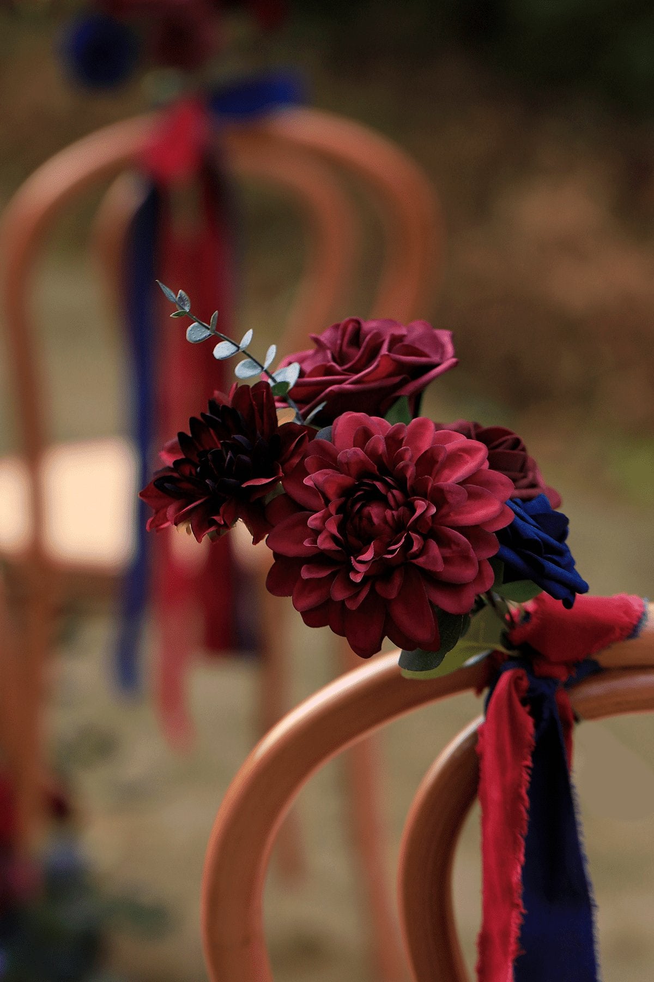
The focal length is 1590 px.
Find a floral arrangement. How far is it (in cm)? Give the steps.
Location: (368, 492)
Edge pixels: (160, 284), (568, 606)
Apparent size = √((568 − 160)² + (606 − 284)²) = 520 px
Actual size ≈ 22.3 cm
Distance from the camera = focal length × actual size / apparent size = 1590 × 22.3 / 520 = 68.2 cm
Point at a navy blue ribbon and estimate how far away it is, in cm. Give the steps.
Location: (145, 345)
Edge pixels: (121, 688), (229, 84)
Apparent size = √((229 − 121)² + (688 − 84)²) = 614 px
Actual size ≈ 56.7 cm
Distance from the camera = focal length × actual size / apparent size = 1590 × 56.7 / 614 = 146.8 cm
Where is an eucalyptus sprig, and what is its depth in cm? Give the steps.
Location: (234, 348)
Edge pixels: (157, 282), (318, 412)
Apparent size = √((318 − 157)² + (412 − 282)²) = 207 px
Actual size ≈ 9.2 cm
Distance from the camera = focal length × actual size / apparent size = 1590 × 9.2 / 207 = 70.7 cm
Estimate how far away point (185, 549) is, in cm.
152.7
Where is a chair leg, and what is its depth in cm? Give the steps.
Location: (271, 716)
Edge pixels: (265, 592), (291, 881)
Apparent size = √((291 − 265)² + (881 − 592)²) = 290 px
Actual size ≈ 30.3 cm
Distance from the camera = focal length × actual size / apparent size = 1590 × 30.3 / 290 = 166.1 cm
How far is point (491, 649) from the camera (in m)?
0.741
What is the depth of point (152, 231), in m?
1.460
